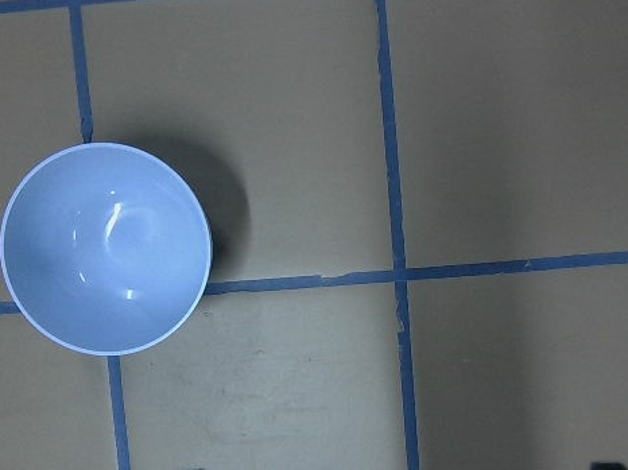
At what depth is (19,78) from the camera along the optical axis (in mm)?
522

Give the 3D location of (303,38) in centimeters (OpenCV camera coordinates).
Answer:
(-0.8, -15.6, 50.4)

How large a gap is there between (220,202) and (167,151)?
59 mm

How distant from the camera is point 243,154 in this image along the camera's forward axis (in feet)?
1.678

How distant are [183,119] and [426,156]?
0.198 metres

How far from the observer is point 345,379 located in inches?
20.21

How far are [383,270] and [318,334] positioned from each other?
7.6cm

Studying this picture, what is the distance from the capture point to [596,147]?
491mm

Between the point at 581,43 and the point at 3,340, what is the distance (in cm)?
52.9

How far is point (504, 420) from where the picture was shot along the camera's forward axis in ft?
1.657

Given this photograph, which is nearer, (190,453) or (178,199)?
(178,199)

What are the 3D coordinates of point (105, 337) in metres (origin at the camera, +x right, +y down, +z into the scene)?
(-0.154, 0.076, 0.469)

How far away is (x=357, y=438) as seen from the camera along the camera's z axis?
0.515 meters

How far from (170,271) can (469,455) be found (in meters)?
0.289

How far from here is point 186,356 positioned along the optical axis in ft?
1.713

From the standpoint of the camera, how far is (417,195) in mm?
503

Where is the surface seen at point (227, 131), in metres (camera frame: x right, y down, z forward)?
(-0.070, -0.084, 0.512)

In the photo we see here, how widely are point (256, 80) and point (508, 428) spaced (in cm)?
35.2

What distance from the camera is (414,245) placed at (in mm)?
505
